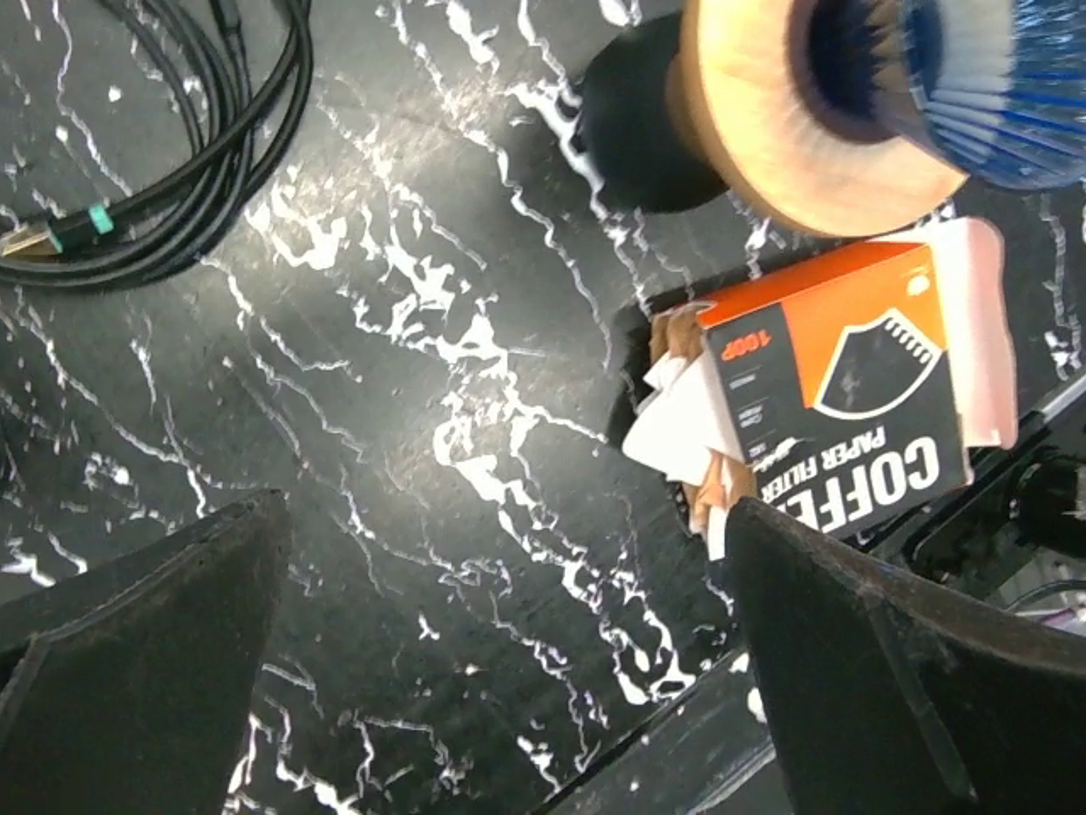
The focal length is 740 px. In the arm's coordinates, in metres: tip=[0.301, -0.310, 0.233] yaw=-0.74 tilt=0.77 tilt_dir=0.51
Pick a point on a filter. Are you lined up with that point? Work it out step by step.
Filter: pixel (1061, 94)
Where the gripper would land if lowered straight down: (380, 385)
Error right in the picture: about 0.164 m
Error up in the picture: about 0.097 m
Picture right, in the arm's axes = (cos(yaw), sin(yaw)) = (cos(-0.74), sin(-0.74)) = (0.738, -0.674)
Picture up, in the arm's axes = (-sin(yaw), cos(yaw)) = (0.674, 0.738)
Move = error right * picture right + error up * picture up = 0.164 * (0.738, -0.674) + 0.097 * (0.674, 0.738) = (0.186, -0.039) m
Target = tip + move = (0.301, -0.310) + (0.186, -0.039) = (0.487, -0.349) m
Distance to move = sqrt(0.186^2 + (-0.039)^2) = 0.190 m
Lined up (within 0.02 m)? 0.190 >= 0.02, so no
